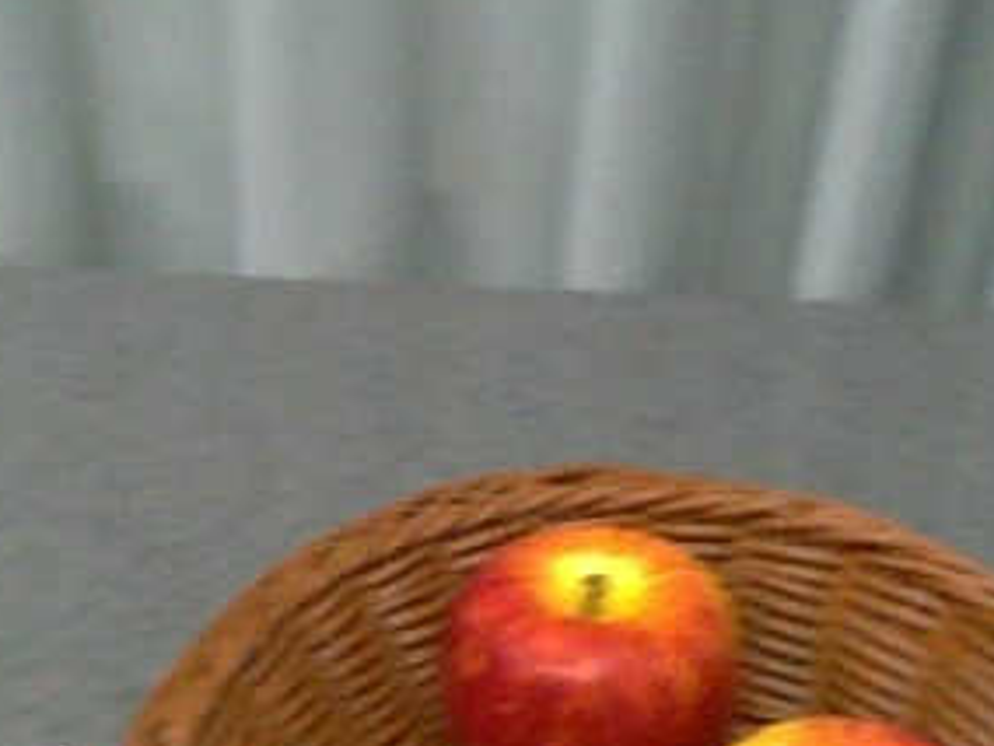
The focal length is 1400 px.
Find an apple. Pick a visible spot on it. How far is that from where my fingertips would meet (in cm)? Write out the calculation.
Where the fingertips would meet: pixel (461, 721), depth ~ 10.2 cm
Apple: pixel (593, 635), depth ~ 30.8 cm
Forward = object depth - fingertip depth = 30.8 - 10.2 = 20.6 cm
Right of the fingertips ~ 4.7 cm
Down from the fingertips ~ 2.5 cm
Total distance = sqrt(forward**2 + right**2 + down**2) = sqrt(20.6**2 + 4.7**2 + 2.5**2) = 21.3 cm
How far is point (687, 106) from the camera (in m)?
0.569
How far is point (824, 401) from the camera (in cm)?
53.6
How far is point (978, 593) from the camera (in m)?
0.338
